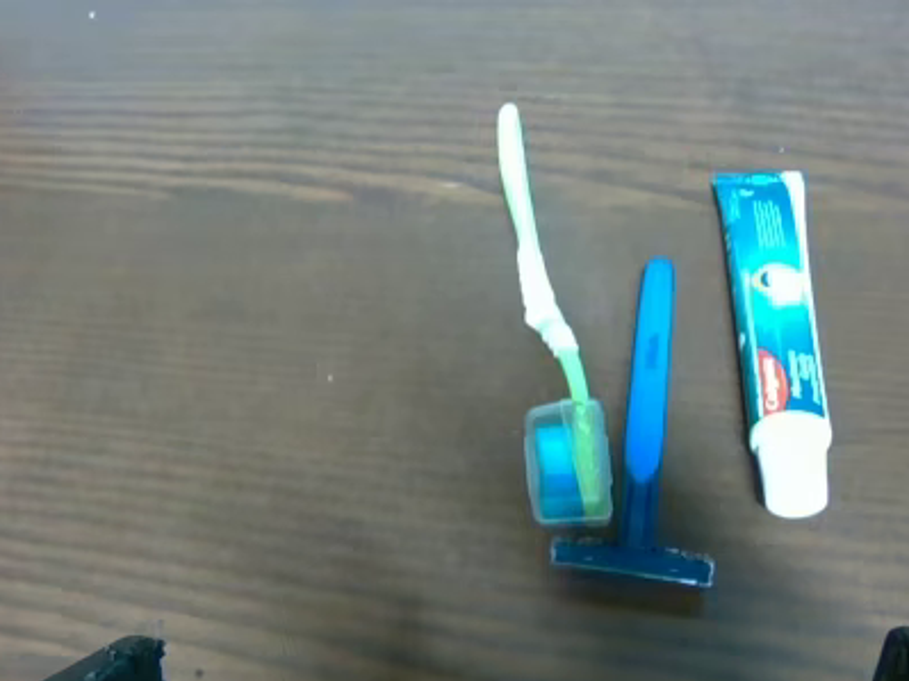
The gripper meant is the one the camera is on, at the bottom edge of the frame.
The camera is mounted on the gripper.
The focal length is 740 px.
Prompt: distance from fingertips to the toothpaste tube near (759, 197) in cm?
Response: 21.4cm

Prompt: How far should the hand move laterally to line up with the toothbrush near (541, 310) in cm?
Response: 1.3cm to the right

Prompt: Looking at the gripper, is the blue razor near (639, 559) off to its left or its right?
Response: right

Prompt: What is the projected distance from the fingertips to the blue razor along the approach direction in cm?
Response: 8.7cm

Prompt: What's the depth of the toothbrush near (541, 310) in this frame in cm?
Response: 25.0cm

